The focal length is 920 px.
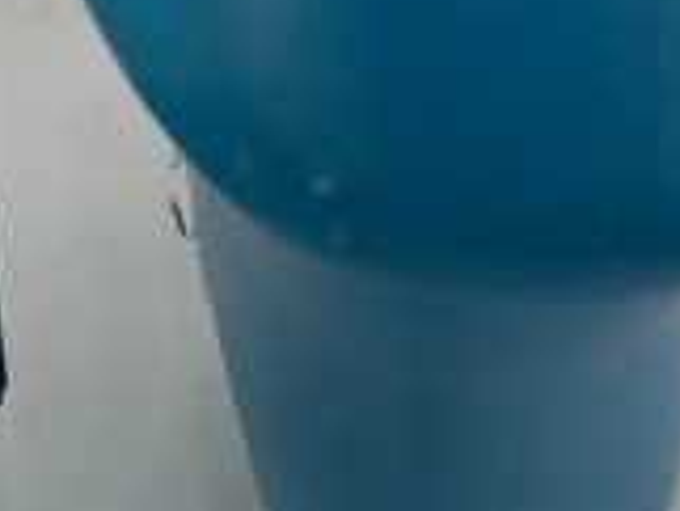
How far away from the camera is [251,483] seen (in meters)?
0.18

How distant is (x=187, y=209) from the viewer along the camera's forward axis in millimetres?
223

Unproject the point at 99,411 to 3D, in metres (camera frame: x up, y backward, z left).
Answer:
(-0.032, -0.193, 0.050)

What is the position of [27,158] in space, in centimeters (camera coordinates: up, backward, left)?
(2.5, -23.5, 8.1)

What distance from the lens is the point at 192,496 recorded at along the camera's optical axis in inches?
7.14

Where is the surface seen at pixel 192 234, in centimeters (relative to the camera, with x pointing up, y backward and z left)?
(0.5, -21.9, 3.5)

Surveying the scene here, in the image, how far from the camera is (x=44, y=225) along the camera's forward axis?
0.728 ft

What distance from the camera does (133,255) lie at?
215 mm

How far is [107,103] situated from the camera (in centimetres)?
24.5

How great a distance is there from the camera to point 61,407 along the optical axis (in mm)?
194

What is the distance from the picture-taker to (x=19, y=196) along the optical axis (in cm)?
22.8

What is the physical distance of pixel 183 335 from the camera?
20.2 cm
